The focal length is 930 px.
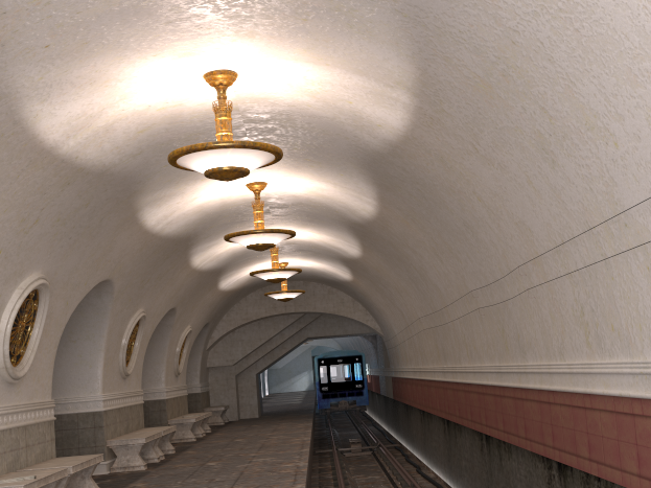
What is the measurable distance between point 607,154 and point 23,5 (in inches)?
149

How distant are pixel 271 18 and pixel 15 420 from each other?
18.9 ft

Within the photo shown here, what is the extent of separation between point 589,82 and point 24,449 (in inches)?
313

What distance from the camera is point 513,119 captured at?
6.66 metres

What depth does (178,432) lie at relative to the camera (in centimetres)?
2047

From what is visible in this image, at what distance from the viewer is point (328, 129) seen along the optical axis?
9887 millimetres

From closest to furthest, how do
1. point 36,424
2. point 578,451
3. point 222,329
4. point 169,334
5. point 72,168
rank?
point 578,451 → point 72,168 → point 36,424 → point 169,334 → point 222,329

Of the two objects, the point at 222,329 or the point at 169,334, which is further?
the point at 222,329

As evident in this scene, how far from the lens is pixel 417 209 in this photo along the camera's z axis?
1140 centimetres

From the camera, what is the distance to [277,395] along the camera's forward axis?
187 feet

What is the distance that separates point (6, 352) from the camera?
387 inches

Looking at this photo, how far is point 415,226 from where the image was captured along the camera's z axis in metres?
12.3

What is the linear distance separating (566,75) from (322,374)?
34.2 metres

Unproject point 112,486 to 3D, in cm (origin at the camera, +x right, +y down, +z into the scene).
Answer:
(-287, 327, 1250)

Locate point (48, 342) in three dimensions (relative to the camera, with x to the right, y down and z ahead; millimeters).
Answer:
(-3409, 1216, 11556)

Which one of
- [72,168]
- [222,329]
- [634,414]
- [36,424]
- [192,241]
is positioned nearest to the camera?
[634,414]

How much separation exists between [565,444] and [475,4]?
175 inches

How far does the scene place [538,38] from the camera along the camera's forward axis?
5384 millimetres

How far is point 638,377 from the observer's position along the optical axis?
6225 millimetres

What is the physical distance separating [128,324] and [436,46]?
34.4ft

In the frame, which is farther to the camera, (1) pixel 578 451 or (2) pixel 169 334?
(2) pixel 169 334

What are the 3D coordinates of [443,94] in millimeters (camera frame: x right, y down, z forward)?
(928, -1170, 7294)

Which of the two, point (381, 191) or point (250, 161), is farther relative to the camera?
point (381, 191)
